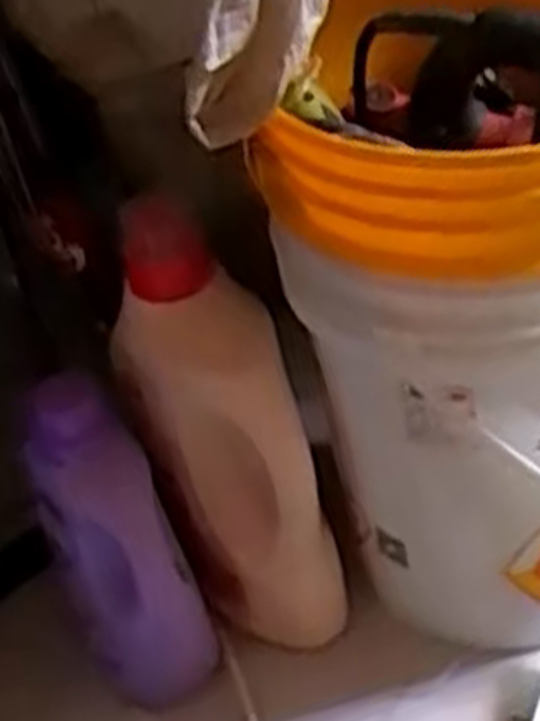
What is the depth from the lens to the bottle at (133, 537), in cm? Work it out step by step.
Edge pixels: (48, 379), (176, 701)
Real size parallel to the image plane ≈ 25.1 cm
Size in the image = √((176 - 48)² + (701 - 379)²) = 347 px
Focal length ≈ 1260 px
Distance = focal length · real size / size in the image = 1260 · 25.1 / 347 = 91.1 cm
